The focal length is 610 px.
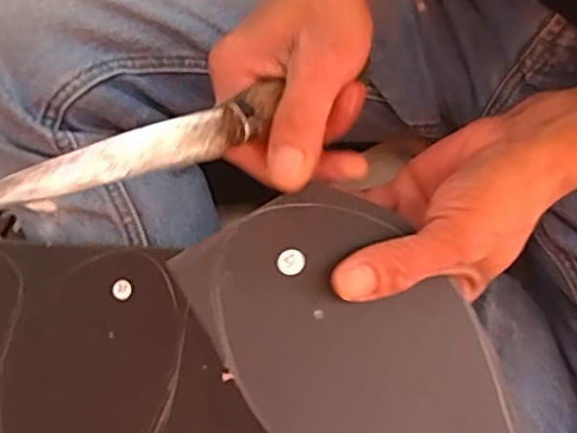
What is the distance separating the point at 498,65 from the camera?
394 mm

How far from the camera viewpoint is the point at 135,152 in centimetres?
22.6

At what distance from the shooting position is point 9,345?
39.9 cm

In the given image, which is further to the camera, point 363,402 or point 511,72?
point 511,72

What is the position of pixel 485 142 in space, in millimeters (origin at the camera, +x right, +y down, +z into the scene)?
(96, -36, 283)

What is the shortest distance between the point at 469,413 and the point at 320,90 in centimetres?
15.7

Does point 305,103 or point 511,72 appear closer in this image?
point 305,103

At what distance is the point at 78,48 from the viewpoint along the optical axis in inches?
14.75

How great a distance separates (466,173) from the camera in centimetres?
27.4

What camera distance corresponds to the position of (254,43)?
272 millimetres

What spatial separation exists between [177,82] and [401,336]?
0.22 m

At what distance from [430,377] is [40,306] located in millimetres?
245

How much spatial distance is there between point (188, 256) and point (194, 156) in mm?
43

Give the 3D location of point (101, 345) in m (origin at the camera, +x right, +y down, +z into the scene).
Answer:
(-0.109, 0.074, 0.392)

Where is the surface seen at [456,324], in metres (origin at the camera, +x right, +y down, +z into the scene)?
(0.078, 0.048, 0.279)

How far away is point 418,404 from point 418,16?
25.4 cm

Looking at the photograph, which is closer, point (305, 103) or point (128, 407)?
point (305, 103)

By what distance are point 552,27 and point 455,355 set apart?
0.21 meters

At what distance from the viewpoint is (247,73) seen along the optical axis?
0.894ft

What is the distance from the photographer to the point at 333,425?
0.27m

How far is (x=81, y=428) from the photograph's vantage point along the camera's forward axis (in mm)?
392
